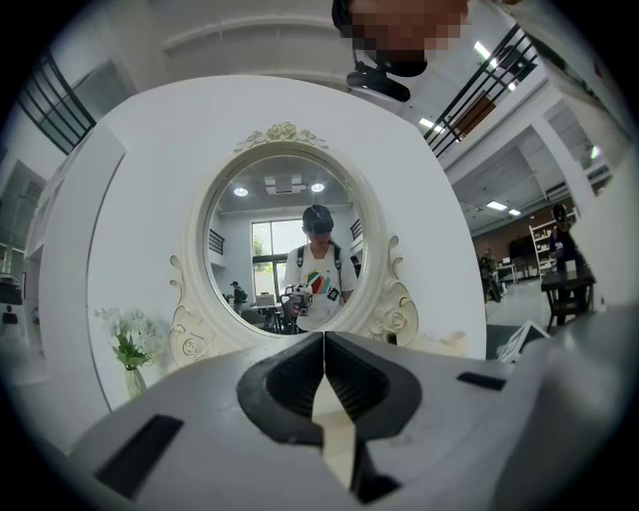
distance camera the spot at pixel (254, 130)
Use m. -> 0.411 metres
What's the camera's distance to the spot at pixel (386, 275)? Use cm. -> 38.5 centimetres
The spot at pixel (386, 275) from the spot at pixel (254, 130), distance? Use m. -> 0.653 metres
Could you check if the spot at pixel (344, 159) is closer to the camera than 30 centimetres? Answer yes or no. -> no
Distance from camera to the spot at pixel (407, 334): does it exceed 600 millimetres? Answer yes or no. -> no
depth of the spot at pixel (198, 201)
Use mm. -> 334 millimetres
